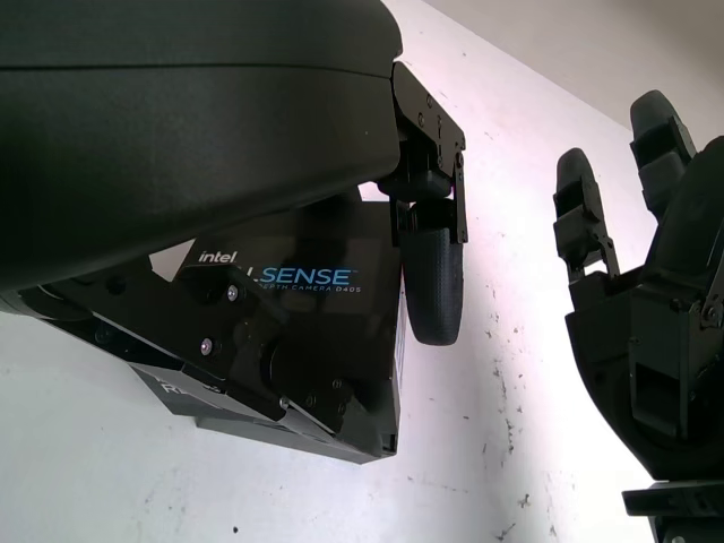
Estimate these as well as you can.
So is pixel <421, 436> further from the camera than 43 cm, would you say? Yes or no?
no

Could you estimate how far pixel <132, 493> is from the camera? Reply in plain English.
That's 18.1 cm.

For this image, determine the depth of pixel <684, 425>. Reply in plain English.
16.6 cm.

